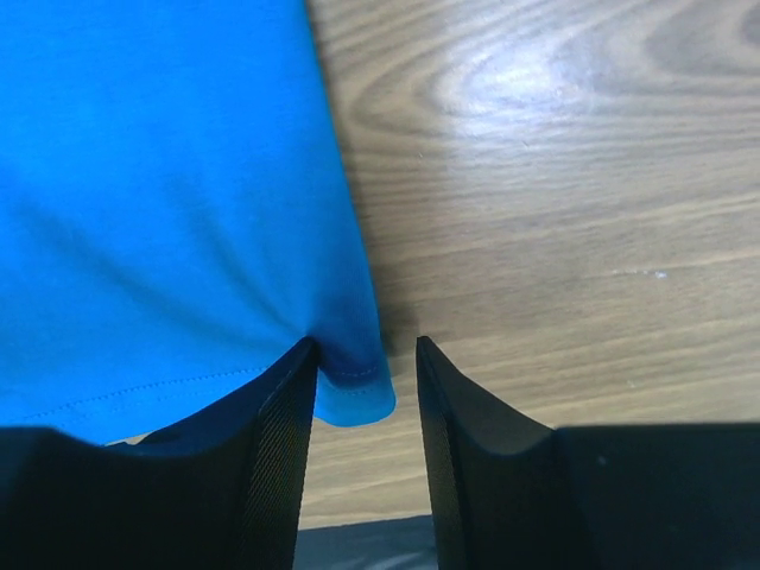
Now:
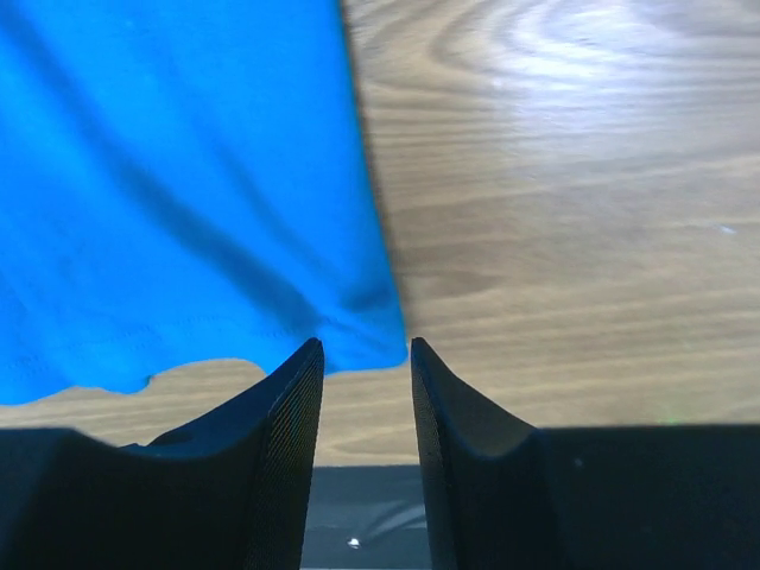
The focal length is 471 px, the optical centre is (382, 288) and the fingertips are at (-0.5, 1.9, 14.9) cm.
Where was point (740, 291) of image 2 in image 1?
[677, 331]
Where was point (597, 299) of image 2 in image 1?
[541, 348]
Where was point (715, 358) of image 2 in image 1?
[658, 393]
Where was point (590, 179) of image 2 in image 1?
[524, 234]
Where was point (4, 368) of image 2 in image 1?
out of view
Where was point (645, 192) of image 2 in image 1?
[579, 244]
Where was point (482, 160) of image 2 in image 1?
[414, 220]
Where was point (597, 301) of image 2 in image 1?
[541, 349]
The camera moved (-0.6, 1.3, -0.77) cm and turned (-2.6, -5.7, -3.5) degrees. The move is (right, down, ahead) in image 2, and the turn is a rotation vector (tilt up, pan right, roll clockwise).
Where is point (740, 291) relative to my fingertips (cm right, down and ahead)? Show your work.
Match in image 1: (677, 331)
Lens distortion: small
Corrected for the turn = (677, 331) rotated by (2.6, 5.7, 3.5) degrees = (743, 332)
Parallax in y = 332 - 291 = 41 px
Pixels from centre = 332 - 288 = 44 px
Depth = (focal length * move down - pixels from centre * move ahead) / parallax = (471 * 1.3 - 44 * (-0.77)) / 41 = (612.3 - (-33.88)) / 41 = 646.18 / 41 = 15.8 cm
Right of the camera ≈ 12.2 cm
Down from the camera ≈ 0.1 cm
Offset = (right, down, depth) - fingertips = (12.2, 0.1, 15.8) - (-0.5, 1.9, 14.9) = (12.7, -1.8, 0.9) cm
Between the fingers? no
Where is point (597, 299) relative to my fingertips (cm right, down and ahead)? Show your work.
Match in image 1: (541, 348)
Lens distortion: small
Corrected for the turn = (541, 348) rotated by (2.6, 5.7, 3.5) degrees = (591, 340)
Parallax in y = 340 - 299 = 41 px
Pixels from centre = 340 - 288 = 52 px
Depth = (focal length * move down - pixels from centre * move ahead) / parallax = (471 * 1.3 - 52 * (-0.77)) / 41 = (612.3 - (-40.04)) / 41 = 652.34 / 41 = 15.9 cm
Right of the camera = (x - centre x) * depth / focal length = (597 - 382) * 15.9 / 471 = 7.3 cm
Down from the camera = (y - centre y) * depth / focal length = (299 - 288) * 15.9 / 471 = 0.4 cm
Offset = (right, down, depth) - fingertips = (7.3, 0.4, 15.9) - (-0.5, 1.9, 14.9) = (7.8, -1.5, 1.0) cm
Between the fingers? no
